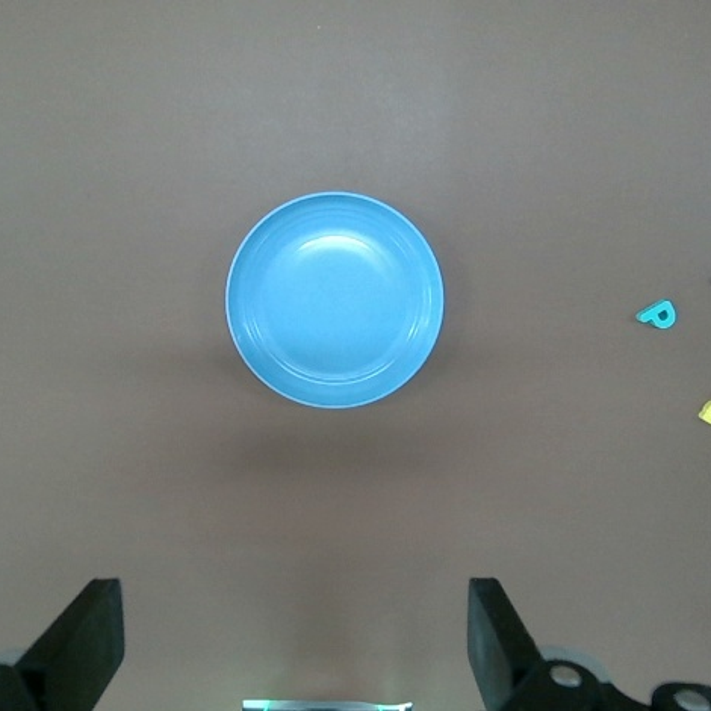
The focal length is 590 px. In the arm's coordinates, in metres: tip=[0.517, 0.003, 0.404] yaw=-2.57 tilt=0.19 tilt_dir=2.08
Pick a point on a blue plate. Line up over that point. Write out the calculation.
Blue plate: at (333, 300)
Where the gripper would land: (328, 317)
Error right in the image ~ 0.006 m
Error up in the image ~ 0.016 m
Image right, in the arm's axes = (cos(yaw), sin(yaw)) = (cos(-2.57), sin(-2.57)) = (-0.841, -0.541)
Image up, in the arm's axes = (-sin(yaw), cos(yaw)) = (0.541, -0.841)
Move = error right * image right + error up * image up = 0.006 * (-0.841, -0.541) + 0.016 * (0.541, -0.841) = (0.004, -0.017) m
Target = tip + move = (0.517, 0.003) + (0.004, -0.017) = (0.521, -0.014) m
Distance to move = sqrt(0.004**2 + (-0.017)**2) = 0.017 m
Lined up already (within 0.02 m)? 0.017 < 0.02, so yes
